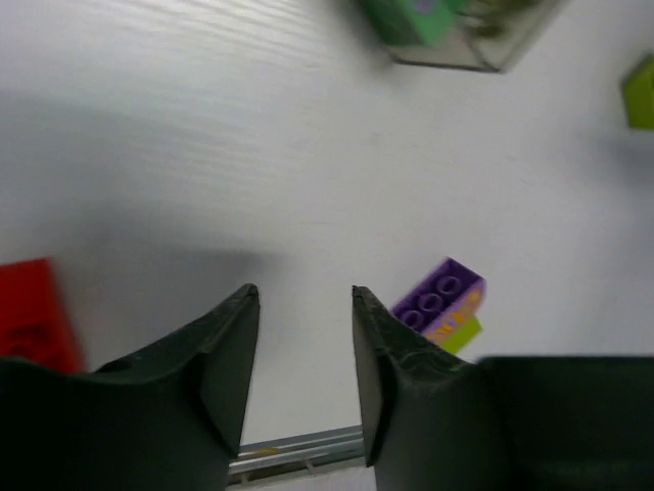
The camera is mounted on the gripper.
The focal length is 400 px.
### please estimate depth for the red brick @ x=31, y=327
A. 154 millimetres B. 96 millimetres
A

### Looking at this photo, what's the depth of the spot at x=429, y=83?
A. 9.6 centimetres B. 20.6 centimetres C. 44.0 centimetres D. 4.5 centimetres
B

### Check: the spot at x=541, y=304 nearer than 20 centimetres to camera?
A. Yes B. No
B

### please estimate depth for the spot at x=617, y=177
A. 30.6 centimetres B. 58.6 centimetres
A

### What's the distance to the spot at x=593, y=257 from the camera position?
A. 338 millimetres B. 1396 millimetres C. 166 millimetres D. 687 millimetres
A

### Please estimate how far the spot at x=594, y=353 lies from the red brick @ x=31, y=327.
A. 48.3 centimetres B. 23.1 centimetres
A

